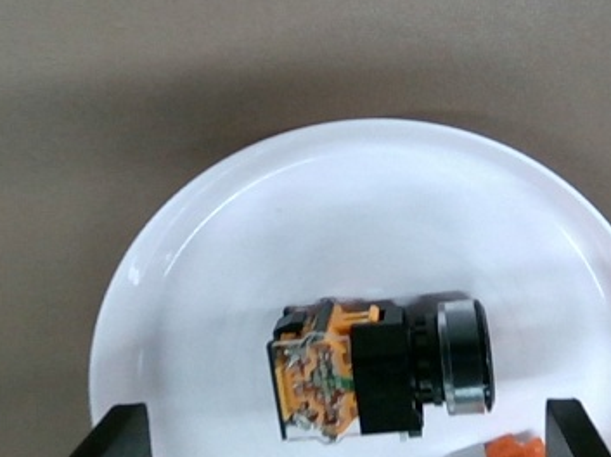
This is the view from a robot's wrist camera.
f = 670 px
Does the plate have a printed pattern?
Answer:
No, the plate is plain and glossy with no printed pattern.
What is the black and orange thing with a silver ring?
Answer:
An electrical push-button switch or similar component
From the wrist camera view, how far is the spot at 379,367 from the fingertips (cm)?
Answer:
3.8
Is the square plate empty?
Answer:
The plate is round, and it isn't empty.
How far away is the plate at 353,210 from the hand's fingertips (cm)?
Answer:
7.1
